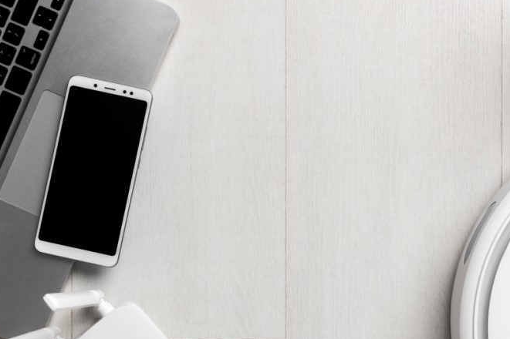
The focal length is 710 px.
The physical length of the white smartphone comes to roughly 6.2 inches.
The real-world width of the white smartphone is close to 2.9 inches.
